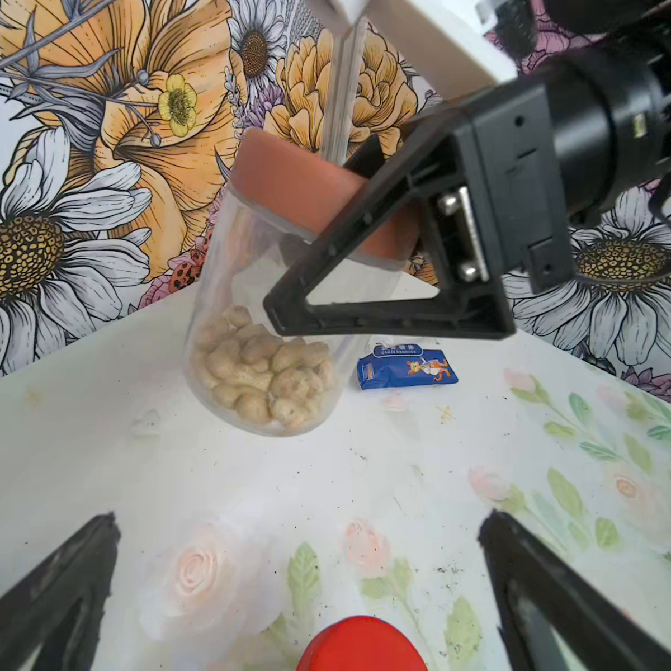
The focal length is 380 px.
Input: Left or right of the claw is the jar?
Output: left
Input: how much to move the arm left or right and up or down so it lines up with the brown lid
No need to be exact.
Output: left 0 inches / up 3 inches
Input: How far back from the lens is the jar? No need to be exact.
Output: roughly 7 inches
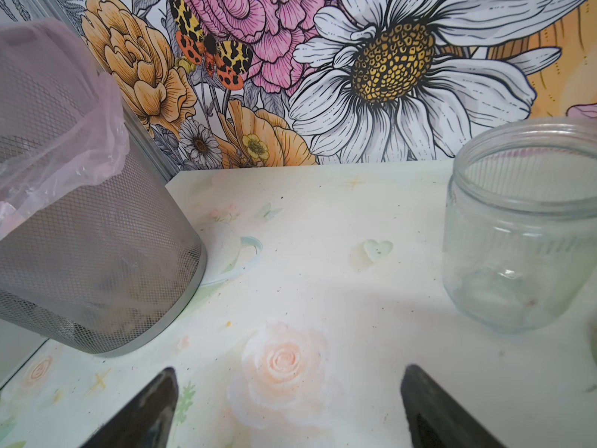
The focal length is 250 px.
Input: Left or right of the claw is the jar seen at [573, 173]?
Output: right
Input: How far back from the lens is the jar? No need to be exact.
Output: roughly 6 inches
